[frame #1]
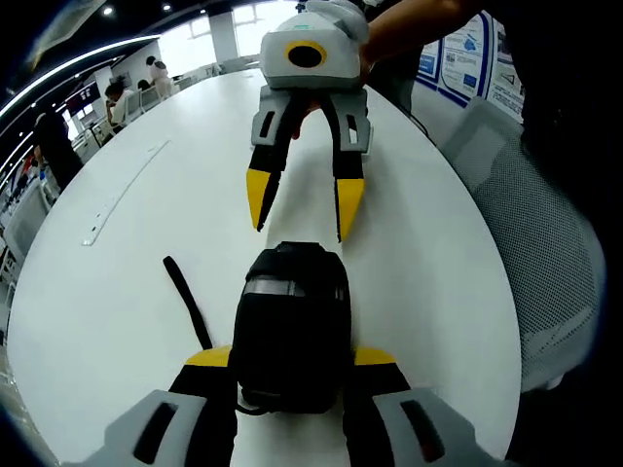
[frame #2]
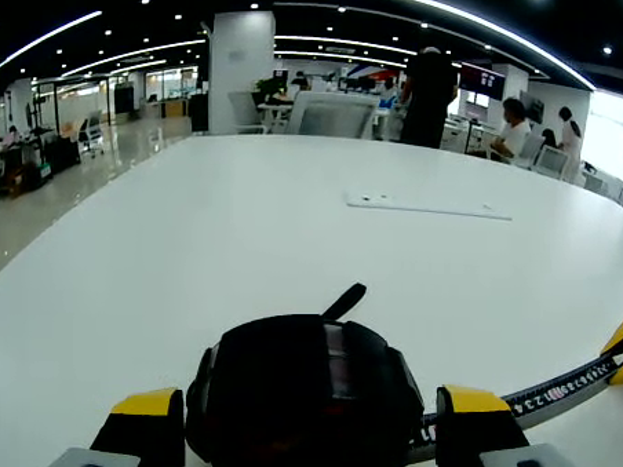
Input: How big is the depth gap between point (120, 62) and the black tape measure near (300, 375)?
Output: 4.387 metres
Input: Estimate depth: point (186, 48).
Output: 4.695 metres
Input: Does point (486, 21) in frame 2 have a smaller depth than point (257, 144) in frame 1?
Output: No
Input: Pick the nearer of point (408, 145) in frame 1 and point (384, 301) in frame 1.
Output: Point (384, 301) in frame 1
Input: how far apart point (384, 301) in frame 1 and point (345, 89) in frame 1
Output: 0.175 metres
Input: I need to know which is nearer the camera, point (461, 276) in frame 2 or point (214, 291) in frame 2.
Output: Point (214, 291) in frame 2
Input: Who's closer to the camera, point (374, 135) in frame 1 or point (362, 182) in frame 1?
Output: Point (362, 182) in frame 1
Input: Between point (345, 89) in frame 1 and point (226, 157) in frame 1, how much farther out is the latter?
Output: 0.151 metres
